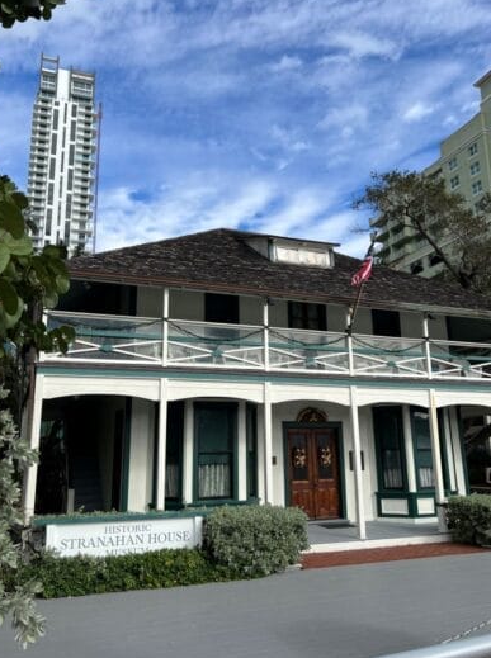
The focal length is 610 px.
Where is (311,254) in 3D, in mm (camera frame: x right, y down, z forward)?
(2116, -2400, 19496)

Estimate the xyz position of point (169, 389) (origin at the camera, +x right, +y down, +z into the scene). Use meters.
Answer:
(-1.70, 1.36, 13.70)

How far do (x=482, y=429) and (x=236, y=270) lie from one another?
15687 mm

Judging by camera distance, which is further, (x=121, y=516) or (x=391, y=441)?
(x=391, y=441)

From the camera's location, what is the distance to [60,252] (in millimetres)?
2370

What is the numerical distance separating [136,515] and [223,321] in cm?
668

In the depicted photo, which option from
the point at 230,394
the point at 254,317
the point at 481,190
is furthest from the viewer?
the point at 481,190

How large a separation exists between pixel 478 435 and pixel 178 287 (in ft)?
57.9

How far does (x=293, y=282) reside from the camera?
1637cm

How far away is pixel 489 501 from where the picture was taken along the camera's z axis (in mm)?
13667

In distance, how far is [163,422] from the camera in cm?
1339

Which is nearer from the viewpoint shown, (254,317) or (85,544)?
(85,544)

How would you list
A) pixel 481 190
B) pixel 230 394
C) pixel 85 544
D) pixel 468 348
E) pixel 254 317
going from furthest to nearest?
pixel 481 190 > pixel 468 348 > pixel 254 317 > pixel 230 394 > pixel 85 544

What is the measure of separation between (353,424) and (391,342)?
10.4ft

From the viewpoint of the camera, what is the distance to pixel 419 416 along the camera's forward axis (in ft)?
57.9

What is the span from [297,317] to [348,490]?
4.95 m

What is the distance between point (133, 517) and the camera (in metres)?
10.8

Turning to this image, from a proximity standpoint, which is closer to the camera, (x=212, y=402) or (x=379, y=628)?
(x=379, y=628)

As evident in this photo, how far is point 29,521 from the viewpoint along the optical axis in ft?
34.3

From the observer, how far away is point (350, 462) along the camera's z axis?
1694cm

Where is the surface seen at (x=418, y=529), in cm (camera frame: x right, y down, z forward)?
(437, 507, 1560)

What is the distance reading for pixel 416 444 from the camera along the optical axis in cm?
1730

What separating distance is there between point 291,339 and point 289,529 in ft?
18.6
